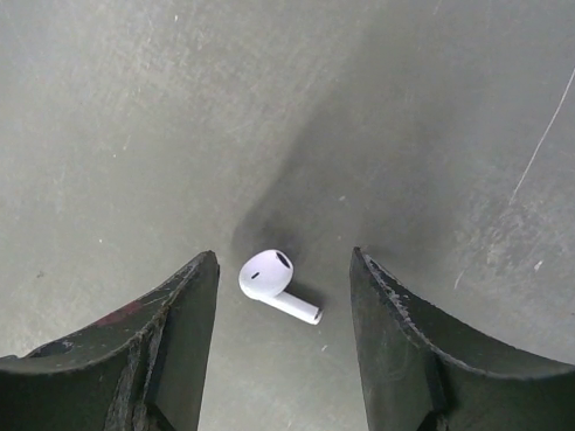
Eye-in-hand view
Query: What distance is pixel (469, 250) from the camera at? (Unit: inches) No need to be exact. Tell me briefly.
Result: In camera coordinates, pixel (469, 250) has a depth of 6in.
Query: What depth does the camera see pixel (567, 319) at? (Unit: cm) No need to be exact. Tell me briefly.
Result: Relative to the camera, pixel (567, 319) sits at a depth of 14cm.
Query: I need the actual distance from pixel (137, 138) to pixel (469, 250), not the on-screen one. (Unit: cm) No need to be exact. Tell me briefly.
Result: Going straight from pixel (137, 138) to pixel (469, 250) covers 12cm.
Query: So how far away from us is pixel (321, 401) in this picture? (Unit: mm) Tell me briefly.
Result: Measured from the camera, pixel (321, 401) is 172mm away.
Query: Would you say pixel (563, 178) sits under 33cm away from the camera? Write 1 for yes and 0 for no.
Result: 1
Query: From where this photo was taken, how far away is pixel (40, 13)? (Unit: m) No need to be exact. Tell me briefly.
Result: Relative to the camera, pixel (40, 13) sits at a depth of 0.16m.
